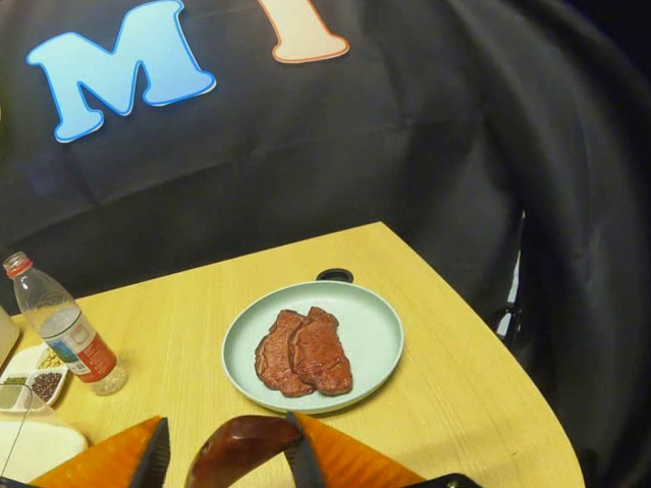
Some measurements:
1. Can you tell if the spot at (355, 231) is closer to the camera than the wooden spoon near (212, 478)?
No
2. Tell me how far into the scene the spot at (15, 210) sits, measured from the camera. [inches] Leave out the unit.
18.0
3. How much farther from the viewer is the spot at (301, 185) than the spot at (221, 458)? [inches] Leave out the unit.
21.3
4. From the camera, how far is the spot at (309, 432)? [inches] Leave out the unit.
4.6
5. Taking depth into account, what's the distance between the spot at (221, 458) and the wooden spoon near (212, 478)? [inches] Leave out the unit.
0.7
